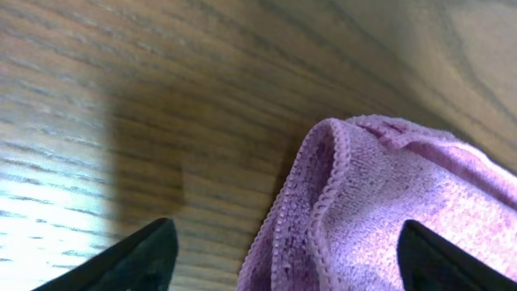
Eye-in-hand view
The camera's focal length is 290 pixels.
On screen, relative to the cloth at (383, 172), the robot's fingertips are lower.
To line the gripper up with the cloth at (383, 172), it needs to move 1.7 in to the right.
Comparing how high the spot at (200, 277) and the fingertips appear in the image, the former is lower.
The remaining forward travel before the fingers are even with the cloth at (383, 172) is 1.4 in.
